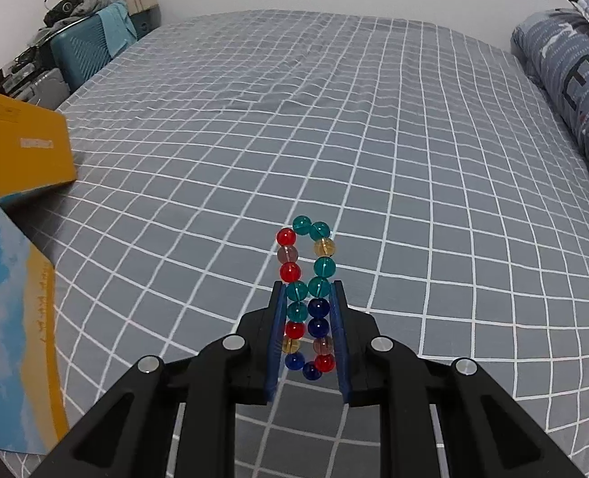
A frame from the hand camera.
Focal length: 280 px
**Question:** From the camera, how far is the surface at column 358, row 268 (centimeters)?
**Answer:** Around 24.7 centimeters.

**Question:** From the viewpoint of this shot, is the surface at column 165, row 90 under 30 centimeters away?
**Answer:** Nope.

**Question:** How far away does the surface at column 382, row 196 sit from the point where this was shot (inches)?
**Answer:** Around 11.9 inches.

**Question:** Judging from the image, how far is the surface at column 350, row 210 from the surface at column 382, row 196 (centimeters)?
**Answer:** Around 4.6 centimeters.

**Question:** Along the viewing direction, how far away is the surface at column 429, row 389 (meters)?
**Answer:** Around 0.063 meters.

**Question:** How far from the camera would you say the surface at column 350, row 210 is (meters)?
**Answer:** Around 0.291 meters.

